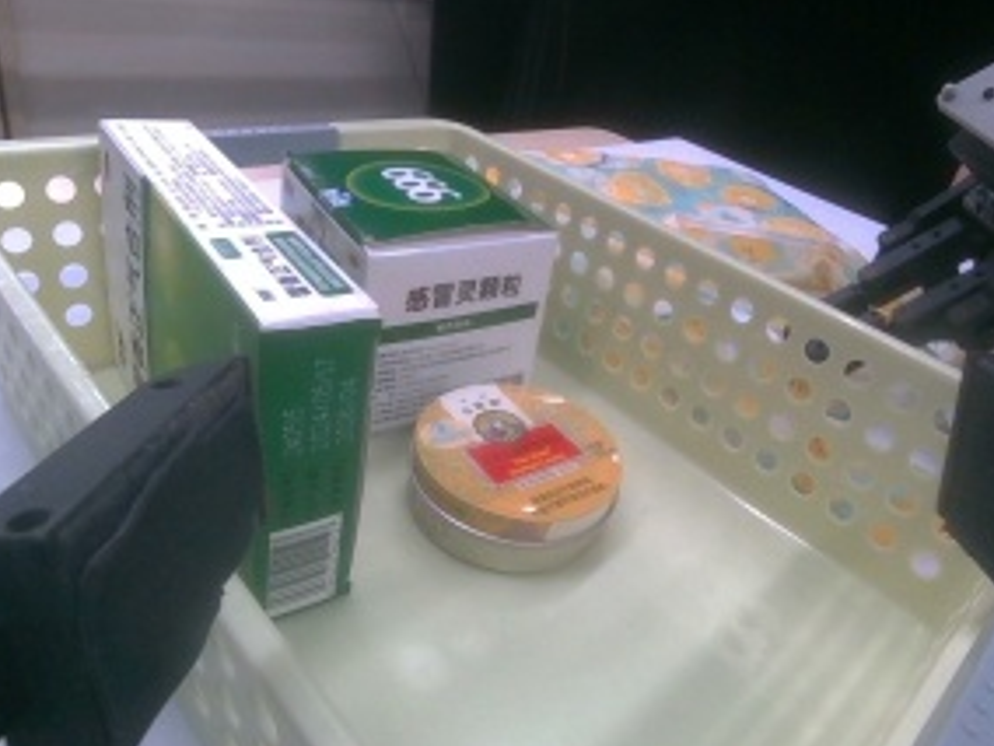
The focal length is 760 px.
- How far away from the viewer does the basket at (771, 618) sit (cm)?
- approximately 24.1 cm
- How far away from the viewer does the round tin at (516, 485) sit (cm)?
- approximately 23.7 cm
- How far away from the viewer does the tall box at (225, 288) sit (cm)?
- approximately 17.3 cm
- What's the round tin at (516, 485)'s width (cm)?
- approximately 6.5 cm
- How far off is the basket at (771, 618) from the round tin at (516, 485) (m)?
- approximately 0.092 m
